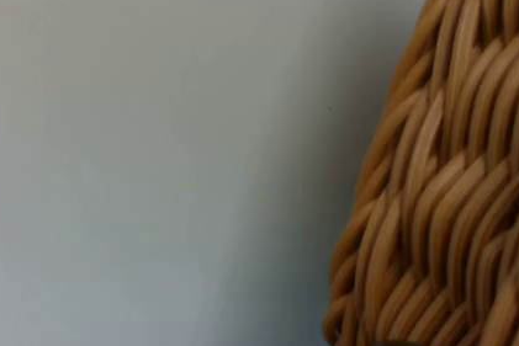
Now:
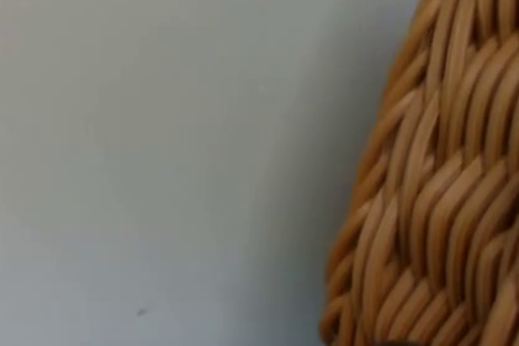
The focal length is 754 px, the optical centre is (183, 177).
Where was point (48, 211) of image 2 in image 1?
[105, 259]
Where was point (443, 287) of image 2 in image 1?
moved
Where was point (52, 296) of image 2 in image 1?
[88, 341]
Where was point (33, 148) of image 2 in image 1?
[107, 198]
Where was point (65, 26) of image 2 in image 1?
[162, 94]
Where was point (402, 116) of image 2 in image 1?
moved
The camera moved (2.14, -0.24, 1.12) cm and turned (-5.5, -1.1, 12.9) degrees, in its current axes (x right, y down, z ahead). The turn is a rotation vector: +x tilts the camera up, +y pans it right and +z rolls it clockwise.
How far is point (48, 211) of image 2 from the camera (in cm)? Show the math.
Same point in image 1: (105, 259)
Lens distortion: small
With the camera's turn undone = (105, 259) rotated by (5.5, 1.1, -12.9) degrees = (132, 200)
Disparity in x = 132 − 48 = 84 px
Pixels from centre = 132 − 183 = -51 px
Depth = (focal length × move right − pixels from centre × move ahead) / disparity = (754 × 2.14 − (-51) × 1.12) / 84 = (1613.56 − (-57.12)) / 84 = 1670.68 / 84 = 19.9 cm
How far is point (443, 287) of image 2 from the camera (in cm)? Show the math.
Same point in image 1: it moved, so can't triangulate
Depth ≈ 13.1 cm
